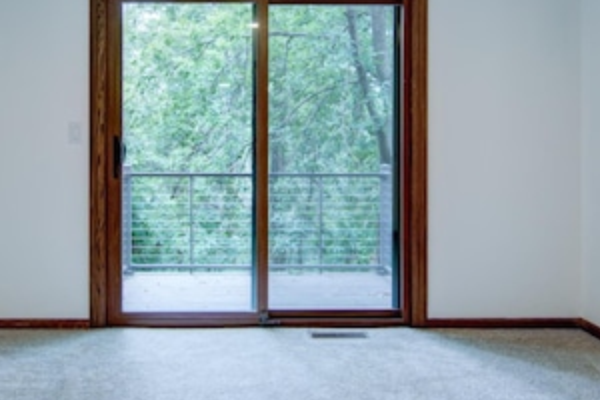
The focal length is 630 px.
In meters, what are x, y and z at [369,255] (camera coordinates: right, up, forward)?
(0.40, -0.32, 3.81)

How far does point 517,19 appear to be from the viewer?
355 cm

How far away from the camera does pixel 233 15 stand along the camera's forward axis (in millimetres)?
3507

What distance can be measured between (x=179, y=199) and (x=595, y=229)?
232cm

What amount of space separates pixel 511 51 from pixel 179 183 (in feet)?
6.69

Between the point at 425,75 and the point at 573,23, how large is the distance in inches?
35.0

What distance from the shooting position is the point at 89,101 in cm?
339

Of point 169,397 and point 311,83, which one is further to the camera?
point 311,83

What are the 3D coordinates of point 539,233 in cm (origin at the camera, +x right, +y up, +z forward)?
(134, -17, 367)

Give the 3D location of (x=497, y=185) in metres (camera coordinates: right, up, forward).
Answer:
(1.10, 0.10, 3.63)

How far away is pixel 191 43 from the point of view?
351 centimetres

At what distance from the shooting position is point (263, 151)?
11.6 ft

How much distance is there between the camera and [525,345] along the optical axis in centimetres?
338

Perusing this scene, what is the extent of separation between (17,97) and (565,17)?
10.2 ft

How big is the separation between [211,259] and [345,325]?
0.87m

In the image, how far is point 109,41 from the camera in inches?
133

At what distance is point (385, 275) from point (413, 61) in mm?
1265

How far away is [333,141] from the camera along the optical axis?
3678 mm

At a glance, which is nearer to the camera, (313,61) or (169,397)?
(169,397)

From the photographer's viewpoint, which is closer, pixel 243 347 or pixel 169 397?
pixel 169 397

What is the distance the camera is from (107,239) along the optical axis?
347 centimetres
